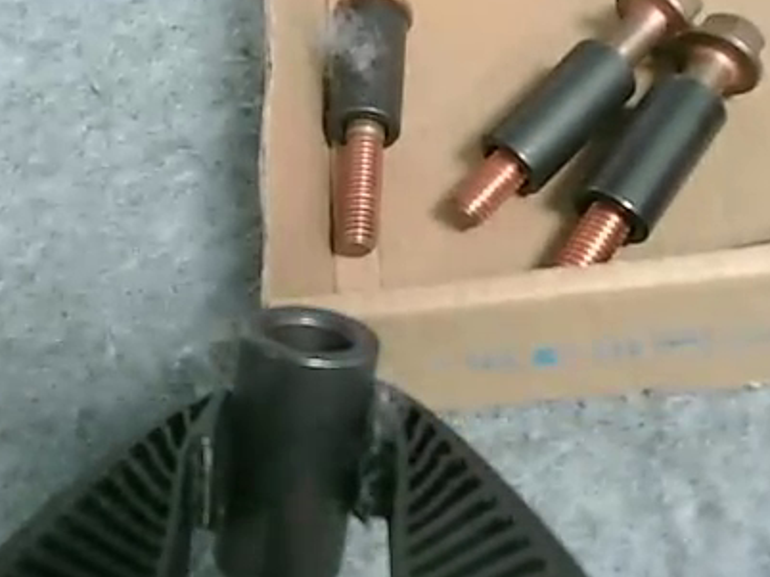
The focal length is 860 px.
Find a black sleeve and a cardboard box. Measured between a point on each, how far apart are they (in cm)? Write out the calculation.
Black sleeve: at (295, 449), depth ~ 11.4 cm
Cardboard box: at (604, 326), depth ~ 14.1 cm
Offset in the image plane ~ 5.1 cm
Depth offset = 14.1 - 11.4 = 2.7 cm
Total distance = sqrt(offset in the image plane**2 + depth offset**2) = sqrt(5.1**2 + 2.7**2) = 5.8 cm
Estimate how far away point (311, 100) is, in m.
0.198
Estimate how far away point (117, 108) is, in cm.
24.2
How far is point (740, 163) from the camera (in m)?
0.188
